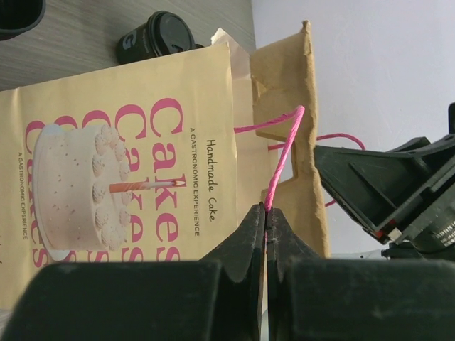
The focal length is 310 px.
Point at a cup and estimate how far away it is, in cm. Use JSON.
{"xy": [161, 38], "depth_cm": 42.1}
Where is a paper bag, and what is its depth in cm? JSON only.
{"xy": [100, 129], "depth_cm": 25.4}
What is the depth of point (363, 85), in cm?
83.8
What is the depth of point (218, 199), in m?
0.226
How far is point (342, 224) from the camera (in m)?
0.883
